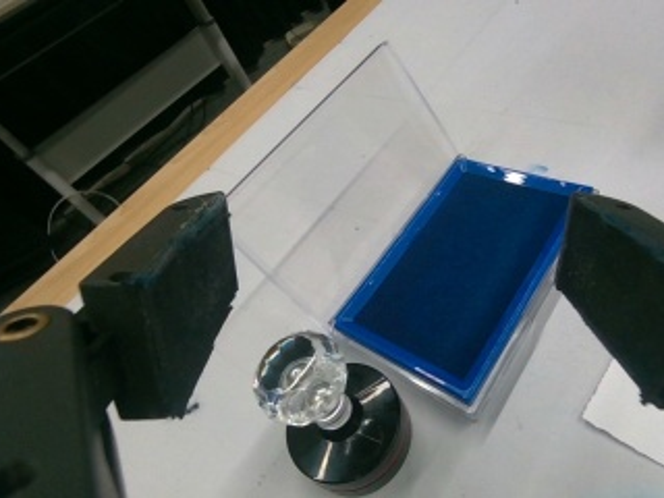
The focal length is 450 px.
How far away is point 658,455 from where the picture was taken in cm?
15.8

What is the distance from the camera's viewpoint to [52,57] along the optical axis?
1.418 m

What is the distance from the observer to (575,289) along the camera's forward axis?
3.78 inches

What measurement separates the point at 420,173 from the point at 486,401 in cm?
15.0

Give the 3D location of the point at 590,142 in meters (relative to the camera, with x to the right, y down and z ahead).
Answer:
(0.161, -0.066, 0.265)

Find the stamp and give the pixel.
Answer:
(335, 413)

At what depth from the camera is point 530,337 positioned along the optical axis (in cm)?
20.6

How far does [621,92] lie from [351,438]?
27.6cm

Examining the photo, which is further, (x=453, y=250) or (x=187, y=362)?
(x=453, y=250)

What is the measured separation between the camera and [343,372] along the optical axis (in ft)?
0.528

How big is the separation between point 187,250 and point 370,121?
19.0 cm

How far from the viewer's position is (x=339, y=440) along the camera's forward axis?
18.5 cm

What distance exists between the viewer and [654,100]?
0.873 ft

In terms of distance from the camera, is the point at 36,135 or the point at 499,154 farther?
the point at 36,135

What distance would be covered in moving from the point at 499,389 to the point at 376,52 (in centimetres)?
18.6

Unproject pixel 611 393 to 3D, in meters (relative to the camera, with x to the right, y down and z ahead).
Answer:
(0.117, 0.060, 0.177)

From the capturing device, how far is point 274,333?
26.7 cm
